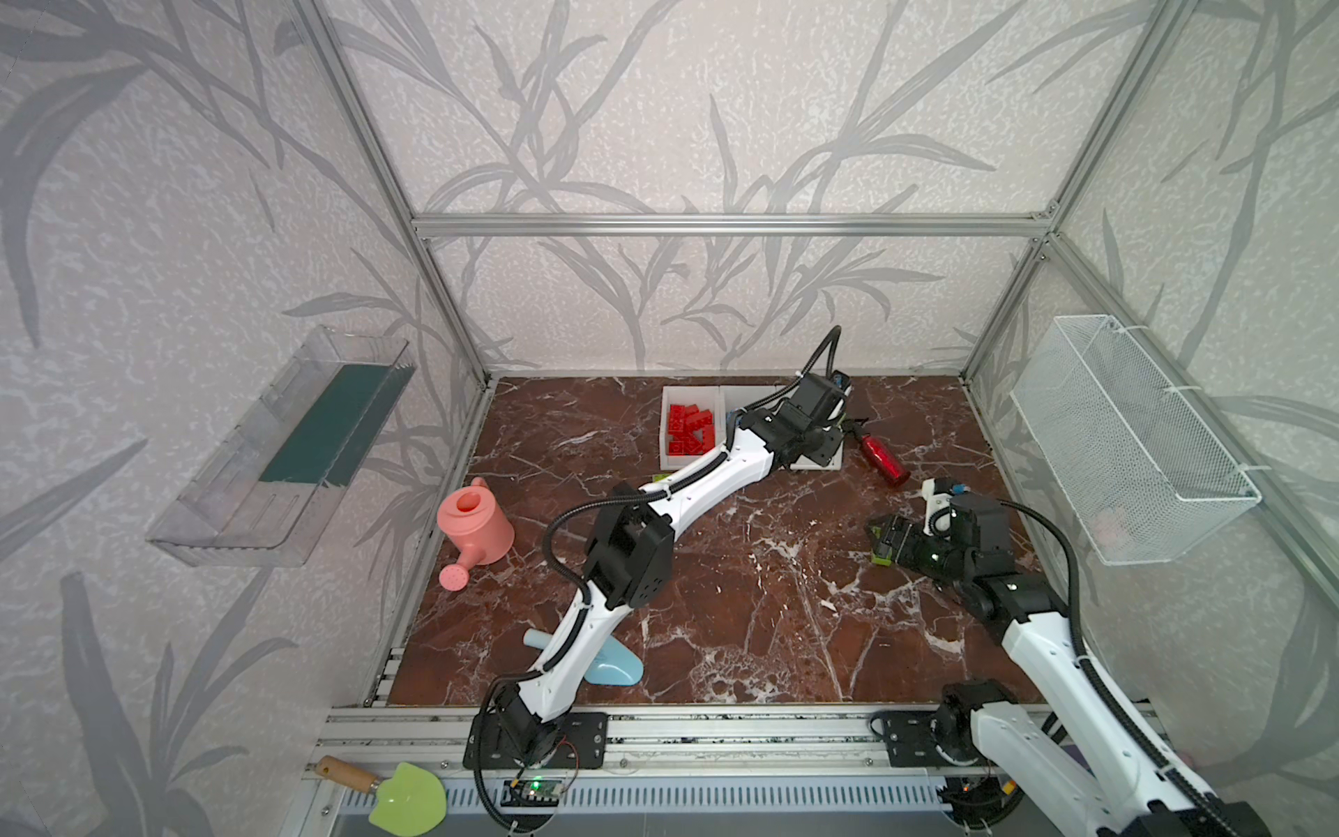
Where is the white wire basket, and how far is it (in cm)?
(1162, 481), 61.9 cm
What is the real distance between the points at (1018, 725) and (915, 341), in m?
0.831
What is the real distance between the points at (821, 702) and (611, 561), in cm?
43.8
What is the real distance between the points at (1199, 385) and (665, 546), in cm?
75.6
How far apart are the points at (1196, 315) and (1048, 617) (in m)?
0.504
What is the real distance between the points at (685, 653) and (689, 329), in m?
0.679
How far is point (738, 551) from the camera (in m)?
0.945
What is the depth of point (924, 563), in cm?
71.1
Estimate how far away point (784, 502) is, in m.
1.012
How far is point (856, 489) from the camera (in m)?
1.034
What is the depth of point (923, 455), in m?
1.088
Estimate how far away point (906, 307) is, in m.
1.141
